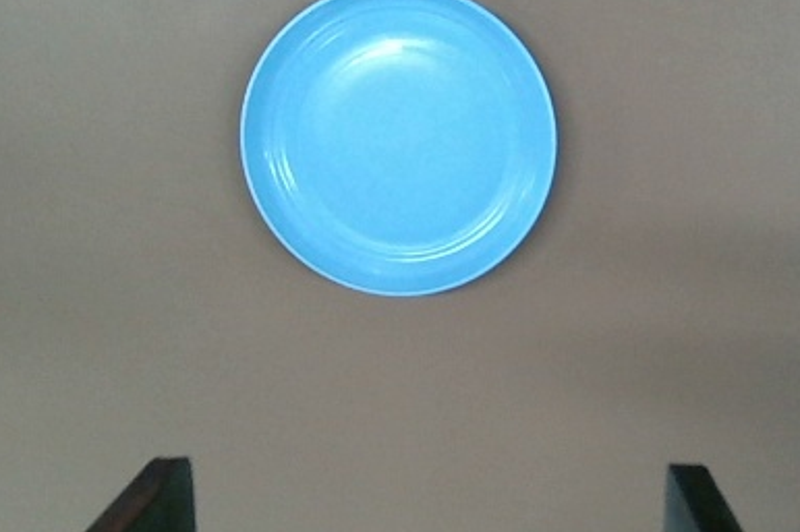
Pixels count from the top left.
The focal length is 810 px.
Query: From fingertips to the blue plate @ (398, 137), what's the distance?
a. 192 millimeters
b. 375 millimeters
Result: b
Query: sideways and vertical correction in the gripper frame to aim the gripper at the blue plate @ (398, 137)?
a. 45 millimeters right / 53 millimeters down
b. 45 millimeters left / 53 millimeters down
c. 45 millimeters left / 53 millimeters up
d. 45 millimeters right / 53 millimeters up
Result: c
